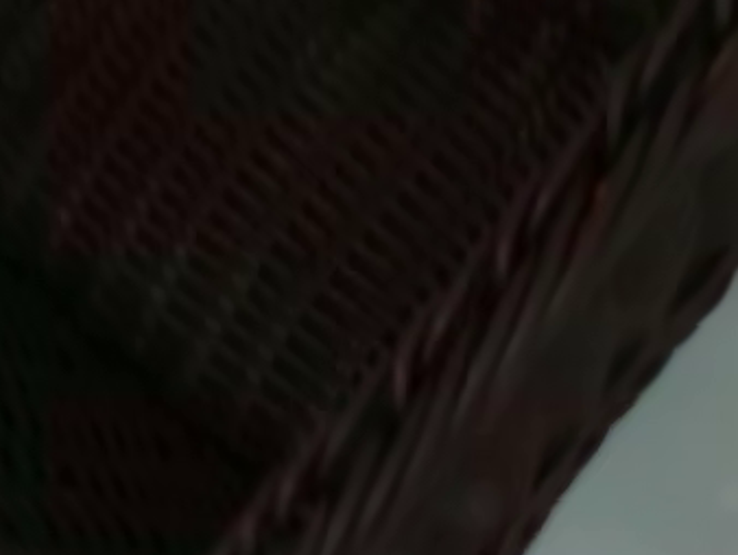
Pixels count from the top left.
Question: Determine whether the spot at column 693, row 197 is positioned farther from the camera than the spot at column 75, row 7.
Answer: No

Question: how far is it the spot at column 529, row 547 to the spot at column 442, row 420
Answer: 98 mm

Question: Where along the depth axis is the spot at column 374, row 348, counting from the camera?
Answer: 292 mm

Question: What's the straight distance from the spot at column 599, row 1 over to the spot at column 693, row 197?
Answer: 93 mm

Question: Identify whichever of the spot at column 529, row 547 and the spot at column 442, row 420 lies farther from the camera.
Answer: The spot at column 529, row 547

